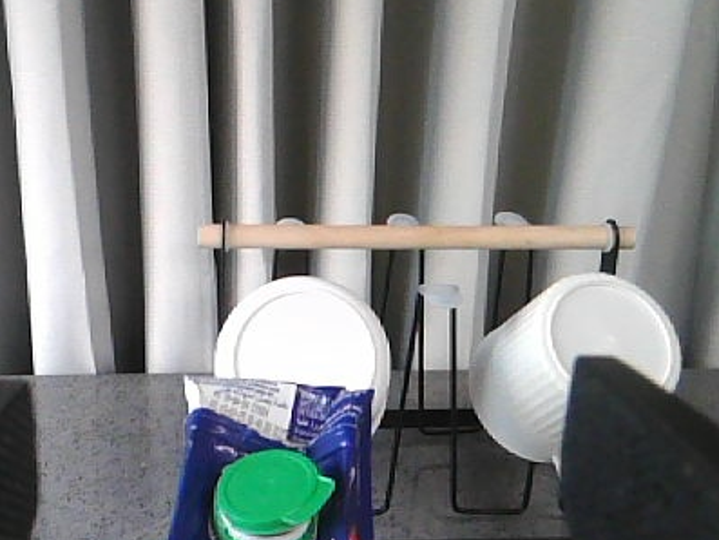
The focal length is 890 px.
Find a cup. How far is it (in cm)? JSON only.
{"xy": [589, 316], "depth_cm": 45.0}
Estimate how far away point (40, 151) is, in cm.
60.7
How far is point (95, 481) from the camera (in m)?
0.564
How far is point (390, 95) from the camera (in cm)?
63.8
